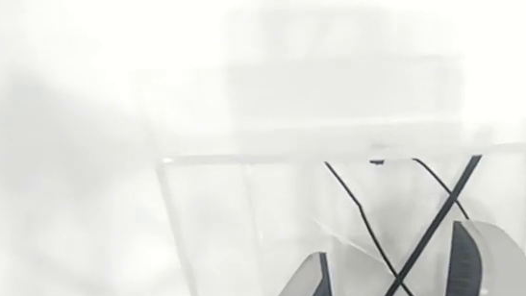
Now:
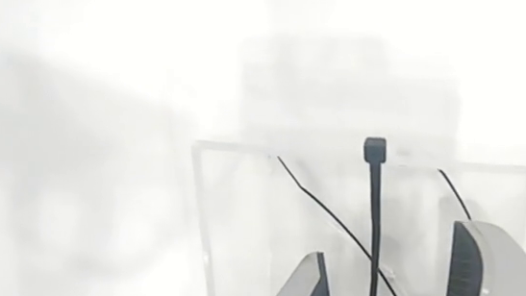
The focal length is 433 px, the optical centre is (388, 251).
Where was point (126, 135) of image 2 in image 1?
[133, 157]
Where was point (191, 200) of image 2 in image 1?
[200, 221]
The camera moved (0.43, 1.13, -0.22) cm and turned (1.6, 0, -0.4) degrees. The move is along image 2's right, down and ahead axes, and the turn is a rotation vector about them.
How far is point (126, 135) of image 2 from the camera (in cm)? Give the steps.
Match in image 1: (133, 157)
Lens distortion: small
With the camera's turn undone = (133, 157) rotated by (-1.6, 0, 0.4) degrees = (135, 168)
Shift in y = 168 - 135 = 33 px
Pixels from centre = 168 - 251 = -83 px
Depth = (focal length · move down - pixels from centre · move ahead) / shift = (433 · 1.13 - (-83) · (-0.22)) / 33 = (489.29 - 18.26) / 33 = 471.03 / 33 = 14.3 cm
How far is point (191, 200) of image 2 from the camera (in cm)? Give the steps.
Match in image 1: (200, 221)
Lens distortion: small
With the camera's turn undone = (200, 221) rotated by (-1.6, 0, 0.4) degrees = (200, 232)
Shift in y = 232 - 200 = 32 px
Pixels from centre = 232 - 251 = -19 px
Depth = (focal length · move down - pixels from centre · move ahead) / shift = (433 · 1.13 - (-19) · (-0.22)) / 32 = (489.29 - 4.18) / 32 = 485.11 / 32 = 15.2 cm
